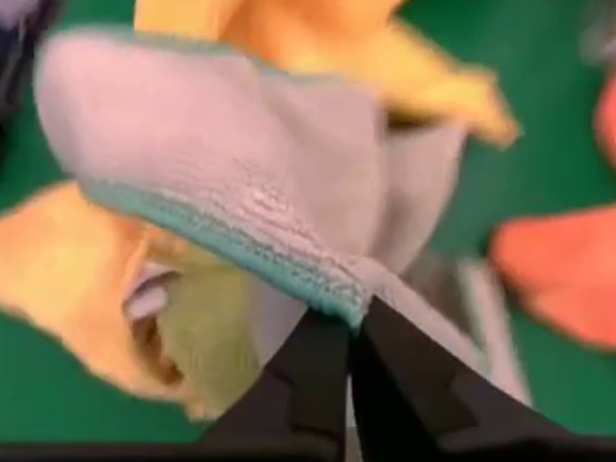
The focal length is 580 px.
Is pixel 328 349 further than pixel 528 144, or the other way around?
pixel 528 144

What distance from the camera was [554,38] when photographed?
0.422m

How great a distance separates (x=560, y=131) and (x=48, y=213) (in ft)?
1.129

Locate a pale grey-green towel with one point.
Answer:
(236, 147)

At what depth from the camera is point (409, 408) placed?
67 millimetres

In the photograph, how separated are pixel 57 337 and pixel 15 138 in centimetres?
13.6

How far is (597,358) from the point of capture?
369 millimetres

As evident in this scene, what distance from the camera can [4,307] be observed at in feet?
1.143

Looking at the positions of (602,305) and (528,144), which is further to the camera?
(528,144)

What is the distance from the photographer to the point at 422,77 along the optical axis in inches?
14.89

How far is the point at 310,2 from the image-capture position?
0.374m

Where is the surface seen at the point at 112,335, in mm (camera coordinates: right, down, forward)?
(-109, 58, 315)

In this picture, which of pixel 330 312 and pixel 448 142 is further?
pixel 448 142

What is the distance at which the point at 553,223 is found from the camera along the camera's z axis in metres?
0.355

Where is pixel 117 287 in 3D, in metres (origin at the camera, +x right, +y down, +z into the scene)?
(-0.108, 0.032, 0.321)

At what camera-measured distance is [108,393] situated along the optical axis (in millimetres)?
342

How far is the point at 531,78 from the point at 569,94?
28 mm

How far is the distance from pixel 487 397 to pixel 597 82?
1.357 ft
